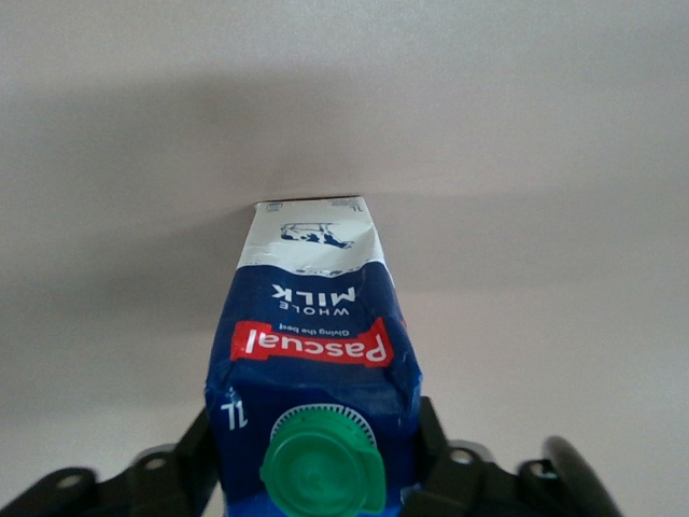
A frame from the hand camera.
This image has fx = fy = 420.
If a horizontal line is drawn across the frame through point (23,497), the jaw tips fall above it.
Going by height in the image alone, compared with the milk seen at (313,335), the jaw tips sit lower.
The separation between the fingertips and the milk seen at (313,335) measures 3.6 cm.
